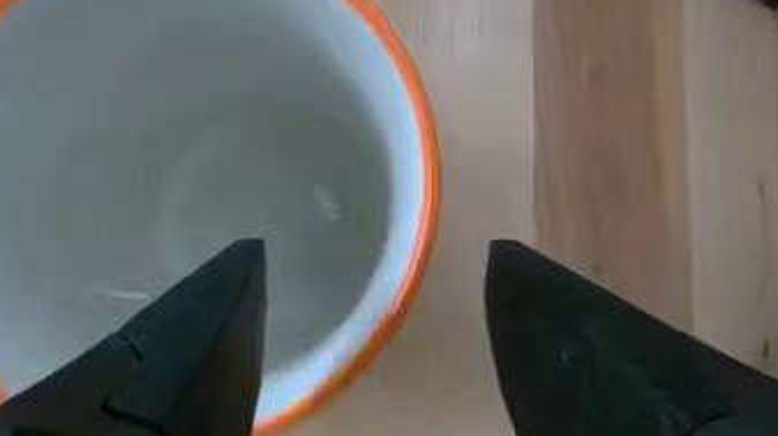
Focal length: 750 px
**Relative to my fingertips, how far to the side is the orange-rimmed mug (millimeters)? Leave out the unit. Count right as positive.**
-48

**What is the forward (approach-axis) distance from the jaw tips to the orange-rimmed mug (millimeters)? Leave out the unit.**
46

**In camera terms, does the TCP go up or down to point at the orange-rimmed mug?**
up

